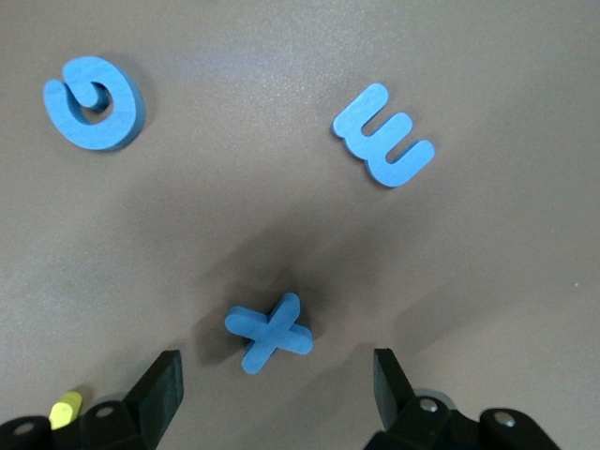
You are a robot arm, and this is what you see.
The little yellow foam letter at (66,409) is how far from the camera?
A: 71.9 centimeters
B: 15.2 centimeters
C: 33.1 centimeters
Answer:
B
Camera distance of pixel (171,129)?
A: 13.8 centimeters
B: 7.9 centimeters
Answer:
A
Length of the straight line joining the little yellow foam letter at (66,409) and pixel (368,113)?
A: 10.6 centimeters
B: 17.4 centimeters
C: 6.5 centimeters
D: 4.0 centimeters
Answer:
B
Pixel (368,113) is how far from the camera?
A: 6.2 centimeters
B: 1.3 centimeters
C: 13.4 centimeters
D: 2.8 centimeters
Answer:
C
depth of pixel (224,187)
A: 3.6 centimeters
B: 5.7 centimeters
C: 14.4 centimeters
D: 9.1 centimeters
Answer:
C
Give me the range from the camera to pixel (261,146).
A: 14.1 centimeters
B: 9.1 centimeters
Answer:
A
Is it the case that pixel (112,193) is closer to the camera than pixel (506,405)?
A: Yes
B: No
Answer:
A
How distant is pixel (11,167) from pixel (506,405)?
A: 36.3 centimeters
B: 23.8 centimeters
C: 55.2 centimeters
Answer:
B
